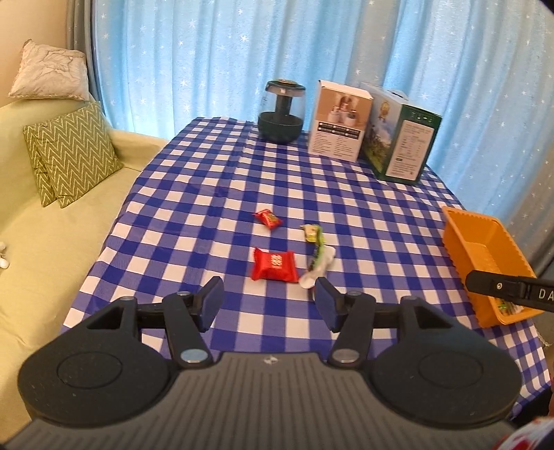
the orange basket vs the red packet nearer: the red packet
estimated width of the red packet: 3.8 cm
